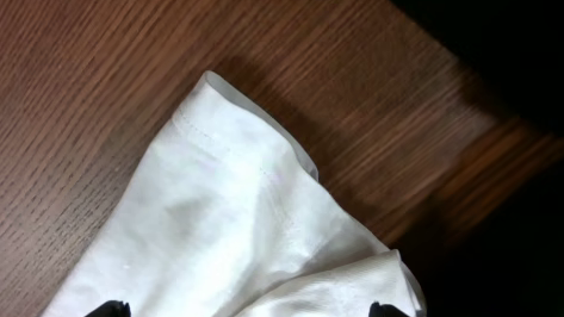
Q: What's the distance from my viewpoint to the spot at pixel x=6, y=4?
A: ~6.3 in.
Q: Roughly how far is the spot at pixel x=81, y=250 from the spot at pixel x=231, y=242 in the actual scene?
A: ~3.2 in.
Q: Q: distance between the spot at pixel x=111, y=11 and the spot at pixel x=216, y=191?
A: ~3.4 in.
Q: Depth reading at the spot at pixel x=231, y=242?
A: ~6.8 in.
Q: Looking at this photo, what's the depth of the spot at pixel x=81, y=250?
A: ~7.4 in.
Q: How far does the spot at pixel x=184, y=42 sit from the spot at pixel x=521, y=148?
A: ~5.6 in.
